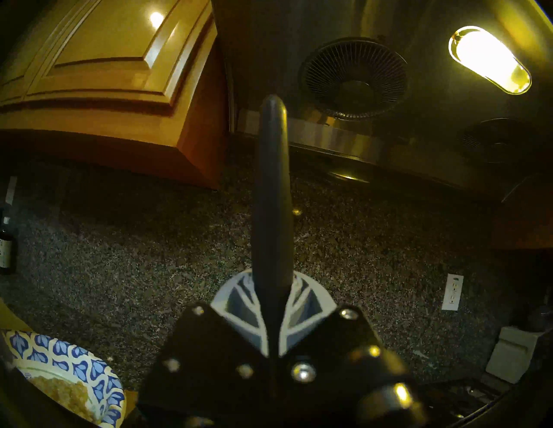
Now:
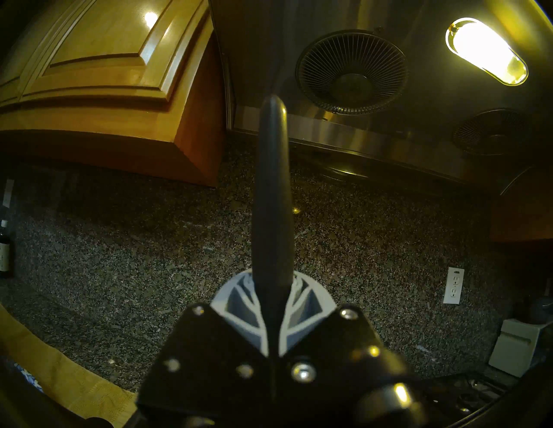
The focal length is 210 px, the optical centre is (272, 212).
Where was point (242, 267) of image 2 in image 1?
[242, 269]
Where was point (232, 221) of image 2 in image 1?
[233, 223]
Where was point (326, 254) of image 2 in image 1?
[326, 258]
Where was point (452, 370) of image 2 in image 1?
[449, 376]
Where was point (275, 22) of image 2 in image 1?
[279, 28]
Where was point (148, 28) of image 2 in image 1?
[152, 32]
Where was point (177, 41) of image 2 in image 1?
[181, 46]
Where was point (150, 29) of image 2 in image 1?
[154, 33]
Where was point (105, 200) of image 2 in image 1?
[108, 200]
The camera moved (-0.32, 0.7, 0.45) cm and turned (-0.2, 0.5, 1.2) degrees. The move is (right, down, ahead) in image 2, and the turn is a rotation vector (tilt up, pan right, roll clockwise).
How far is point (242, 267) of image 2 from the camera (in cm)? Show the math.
Same point in image 1: (242, 269)
Lens distortion: small
With the camera's turn undone = (242, 269) rotated by (0.2, -0.5, -1.2) degrees = (241, 269)
Shift in y = 269 - 267 = 2 px, too small to triangulate
Depth ≈ 54.7 cm
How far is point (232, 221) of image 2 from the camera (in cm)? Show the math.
Same point in image 1: (233, 223)
Lens distortion: small
With the camera's turn undone = (233, 223) rotated by (0.2, -0.5, -1.2) degrees = (231, 223)
Shift in y = 223 - 221 = 2 px, too small to triangulate
Depth ≈ 55.9 cm
